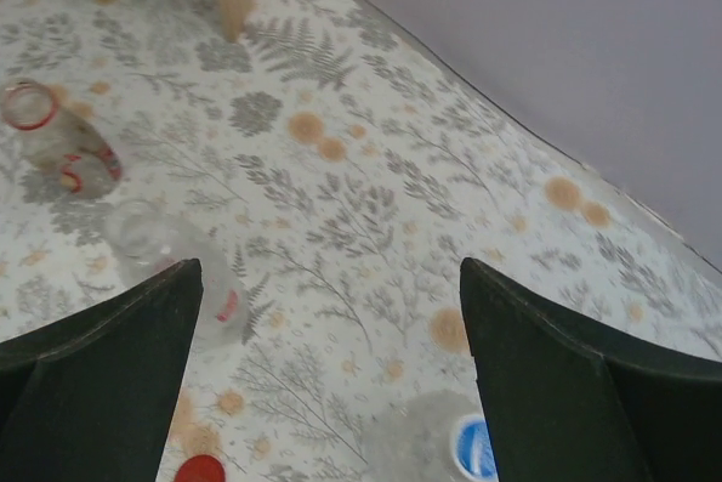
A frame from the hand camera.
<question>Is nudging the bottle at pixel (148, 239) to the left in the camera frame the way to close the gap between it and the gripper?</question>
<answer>no</answer>
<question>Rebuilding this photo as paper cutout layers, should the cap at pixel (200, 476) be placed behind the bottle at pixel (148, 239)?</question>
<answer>yes</answer>
